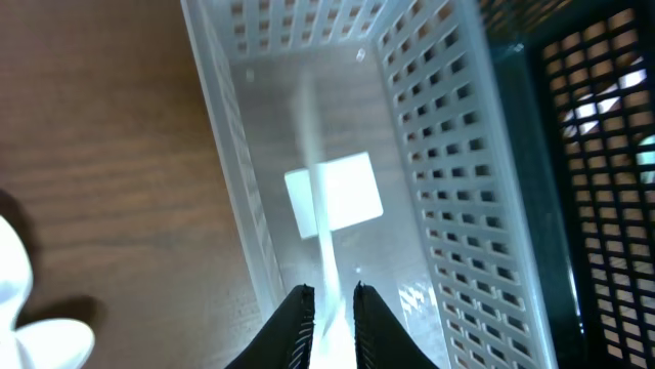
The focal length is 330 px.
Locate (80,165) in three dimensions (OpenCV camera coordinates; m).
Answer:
(-0.150, -0.012, 0.198)

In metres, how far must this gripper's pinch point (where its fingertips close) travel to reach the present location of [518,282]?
0.115

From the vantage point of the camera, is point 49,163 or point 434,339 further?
point 434,339

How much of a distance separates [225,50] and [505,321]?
8.70 inches

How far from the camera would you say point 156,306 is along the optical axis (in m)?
0.206

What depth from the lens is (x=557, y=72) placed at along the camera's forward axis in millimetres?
238

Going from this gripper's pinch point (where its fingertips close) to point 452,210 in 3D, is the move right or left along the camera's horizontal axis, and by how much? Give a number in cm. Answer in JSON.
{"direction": "right", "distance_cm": 7.5}

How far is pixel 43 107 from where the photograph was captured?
0.636 ft

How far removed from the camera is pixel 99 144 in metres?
0.200

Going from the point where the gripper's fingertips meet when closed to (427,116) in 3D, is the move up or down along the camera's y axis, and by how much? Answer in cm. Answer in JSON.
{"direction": "up", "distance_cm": 7.5}

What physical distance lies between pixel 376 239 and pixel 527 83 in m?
0.172

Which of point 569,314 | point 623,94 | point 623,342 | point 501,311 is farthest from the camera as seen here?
point 569,314

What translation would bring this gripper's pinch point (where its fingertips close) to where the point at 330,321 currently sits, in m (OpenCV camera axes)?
(0.001, 0.060, 0.132)

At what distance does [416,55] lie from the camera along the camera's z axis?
194 mm

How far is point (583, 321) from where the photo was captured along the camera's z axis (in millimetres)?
261

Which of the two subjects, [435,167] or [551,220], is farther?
[551,220]

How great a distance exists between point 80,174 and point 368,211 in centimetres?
18.3

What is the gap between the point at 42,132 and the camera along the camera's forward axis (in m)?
0.193

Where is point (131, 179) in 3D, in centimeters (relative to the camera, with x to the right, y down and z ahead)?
(-12.2, -0.3, 20.3)

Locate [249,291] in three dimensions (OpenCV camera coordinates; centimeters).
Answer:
(-5.3, 7.0, 21.8)

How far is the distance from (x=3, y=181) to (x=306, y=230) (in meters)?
0.179

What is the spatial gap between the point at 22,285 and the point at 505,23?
355mm

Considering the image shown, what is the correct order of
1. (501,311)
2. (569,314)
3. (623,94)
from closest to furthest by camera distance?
(501,311) < (623,94) < (569,314)

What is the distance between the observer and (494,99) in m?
0.156

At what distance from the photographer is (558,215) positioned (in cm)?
26.2

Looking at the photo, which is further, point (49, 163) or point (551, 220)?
point (551, 220)

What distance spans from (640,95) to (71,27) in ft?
1.126
